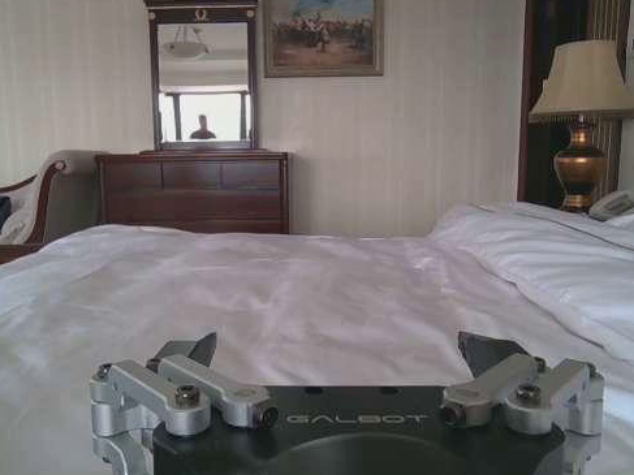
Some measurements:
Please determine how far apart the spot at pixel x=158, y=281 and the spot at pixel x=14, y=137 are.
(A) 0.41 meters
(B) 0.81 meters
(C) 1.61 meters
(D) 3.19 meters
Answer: D
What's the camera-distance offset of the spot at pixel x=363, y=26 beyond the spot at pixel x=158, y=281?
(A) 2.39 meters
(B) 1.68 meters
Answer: A
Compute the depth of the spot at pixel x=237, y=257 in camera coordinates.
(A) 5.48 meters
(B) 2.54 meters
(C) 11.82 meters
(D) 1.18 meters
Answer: D
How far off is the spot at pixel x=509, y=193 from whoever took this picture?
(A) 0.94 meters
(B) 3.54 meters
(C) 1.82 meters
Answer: B
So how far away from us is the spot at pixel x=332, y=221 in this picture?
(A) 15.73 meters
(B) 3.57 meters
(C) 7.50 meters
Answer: B
